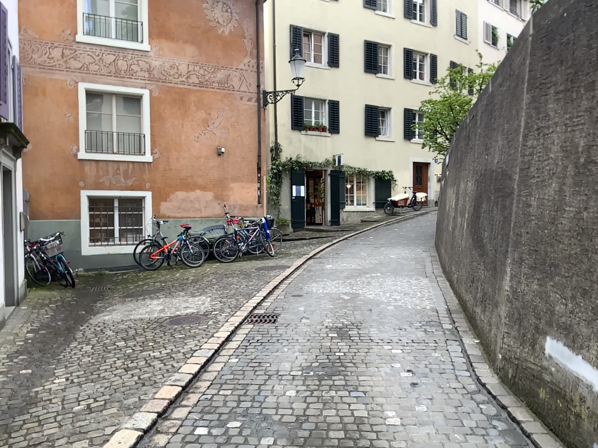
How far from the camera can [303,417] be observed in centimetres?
324

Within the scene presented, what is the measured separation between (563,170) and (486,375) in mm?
1696

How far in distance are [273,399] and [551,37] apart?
10.6 feet

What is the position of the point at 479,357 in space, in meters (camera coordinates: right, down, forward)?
(1.58, 1.14, 4.24)

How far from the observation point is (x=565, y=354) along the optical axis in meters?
2.87

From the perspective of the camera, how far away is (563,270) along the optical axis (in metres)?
3.03

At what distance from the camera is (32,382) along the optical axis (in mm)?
3941

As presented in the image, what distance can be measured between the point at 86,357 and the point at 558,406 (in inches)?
151

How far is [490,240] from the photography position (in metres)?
4.51

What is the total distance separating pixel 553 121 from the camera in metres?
3.37

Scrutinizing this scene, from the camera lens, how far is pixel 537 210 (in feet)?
11.3

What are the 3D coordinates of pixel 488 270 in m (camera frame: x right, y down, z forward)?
(1.75, 0.42, 4.49)

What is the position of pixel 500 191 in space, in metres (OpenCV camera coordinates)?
(1.82, -0.29, 4.38)

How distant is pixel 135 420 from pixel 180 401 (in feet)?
1.17

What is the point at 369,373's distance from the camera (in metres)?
4.02

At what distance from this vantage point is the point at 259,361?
4316 millimetres
